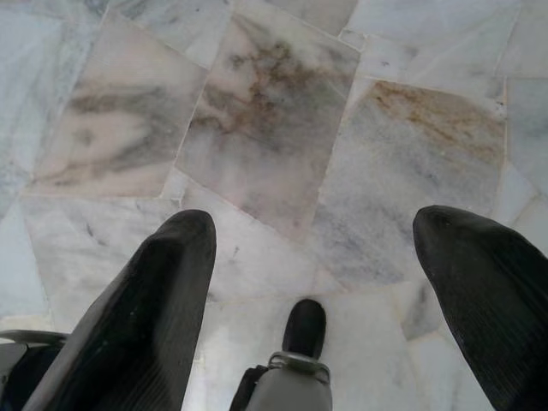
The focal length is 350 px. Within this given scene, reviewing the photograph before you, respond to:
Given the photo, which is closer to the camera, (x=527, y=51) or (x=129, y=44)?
(x=527, y=51)

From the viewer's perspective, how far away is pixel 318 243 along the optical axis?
673 millimetres

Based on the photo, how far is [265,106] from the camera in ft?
2.418

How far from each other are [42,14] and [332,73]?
75.8cm

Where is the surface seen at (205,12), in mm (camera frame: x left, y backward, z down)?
(161, -803, -450)

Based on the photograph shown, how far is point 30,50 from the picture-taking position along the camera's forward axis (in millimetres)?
857

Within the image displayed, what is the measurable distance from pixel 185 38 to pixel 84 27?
0.274 metres

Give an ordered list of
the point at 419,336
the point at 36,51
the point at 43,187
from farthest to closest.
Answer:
the point at 36,51, the point at 43,187, the point at 419,336

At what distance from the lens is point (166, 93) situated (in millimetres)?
775

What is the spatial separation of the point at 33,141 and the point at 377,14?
2.729 ft

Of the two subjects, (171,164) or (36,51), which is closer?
(171,164)

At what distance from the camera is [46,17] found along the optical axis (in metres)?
0.871

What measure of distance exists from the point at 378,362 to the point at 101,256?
59.1 cm

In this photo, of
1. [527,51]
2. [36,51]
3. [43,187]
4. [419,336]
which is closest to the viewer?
[419,336]

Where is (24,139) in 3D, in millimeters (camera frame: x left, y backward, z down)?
(589, -806, -154)

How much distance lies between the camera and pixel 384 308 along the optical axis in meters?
0.640

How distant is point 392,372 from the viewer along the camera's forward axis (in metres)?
0.622

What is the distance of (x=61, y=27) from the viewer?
0.858 metres

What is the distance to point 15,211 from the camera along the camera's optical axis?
0.772 metres

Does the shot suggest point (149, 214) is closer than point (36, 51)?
Yes

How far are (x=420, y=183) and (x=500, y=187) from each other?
146 mm

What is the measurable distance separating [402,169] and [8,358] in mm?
648

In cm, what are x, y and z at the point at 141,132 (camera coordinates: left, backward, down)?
(29.6, -76.5, -16.0)
